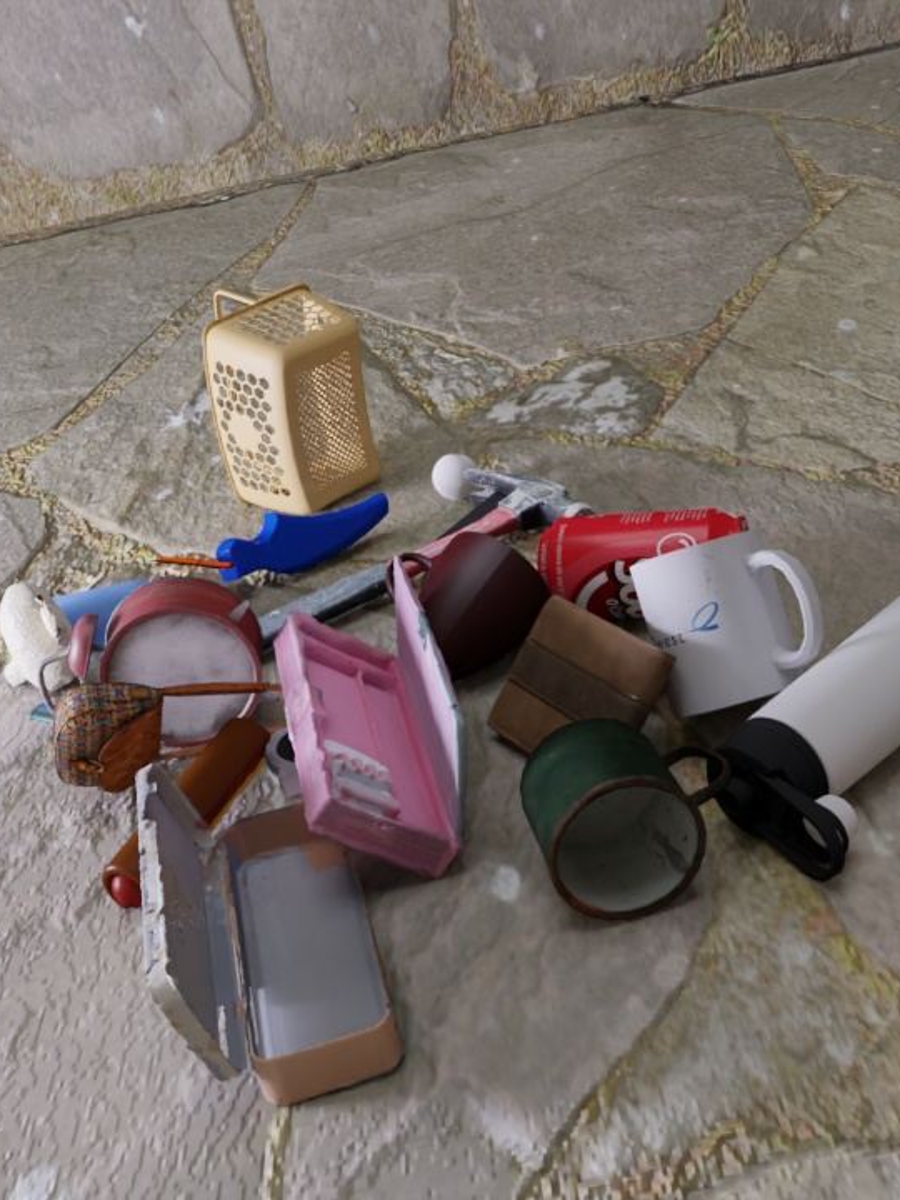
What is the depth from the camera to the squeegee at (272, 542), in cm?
127.4
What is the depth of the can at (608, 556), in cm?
108.2
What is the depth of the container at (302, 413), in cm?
140.7
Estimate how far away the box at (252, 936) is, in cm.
81.1
